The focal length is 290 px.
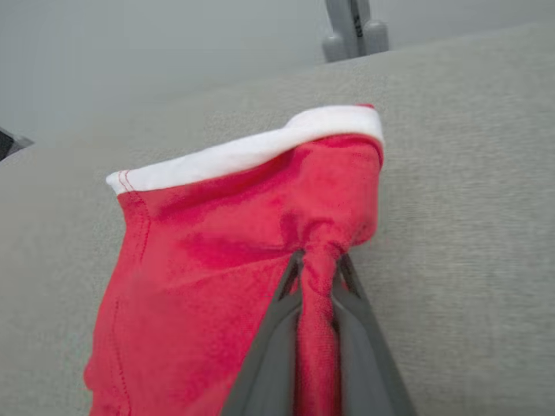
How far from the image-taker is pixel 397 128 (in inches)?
7.69

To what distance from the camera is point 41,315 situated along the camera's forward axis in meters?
0.263

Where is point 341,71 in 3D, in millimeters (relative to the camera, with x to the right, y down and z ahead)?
(59, -127, 257)

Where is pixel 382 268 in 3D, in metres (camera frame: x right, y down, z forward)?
(0.058, 0.034, 0.152)

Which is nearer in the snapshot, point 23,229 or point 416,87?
point 416,87

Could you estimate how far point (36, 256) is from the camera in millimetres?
316

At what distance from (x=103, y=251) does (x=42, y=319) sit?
7.6 centimetres

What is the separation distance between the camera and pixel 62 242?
303 mm

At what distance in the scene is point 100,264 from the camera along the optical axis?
25.7 centimetres

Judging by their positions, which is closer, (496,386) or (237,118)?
(496,386)

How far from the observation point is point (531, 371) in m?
0.104

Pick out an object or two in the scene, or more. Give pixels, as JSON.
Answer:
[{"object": "red cloth", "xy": [221, 231]}]

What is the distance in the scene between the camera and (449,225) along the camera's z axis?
147 mm

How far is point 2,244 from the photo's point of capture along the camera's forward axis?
1.229ft

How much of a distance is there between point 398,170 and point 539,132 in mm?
86

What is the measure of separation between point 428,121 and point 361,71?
3.59 inches

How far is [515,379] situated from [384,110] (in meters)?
0.183

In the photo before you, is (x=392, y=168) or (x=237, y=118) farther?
(x=237, y=118)
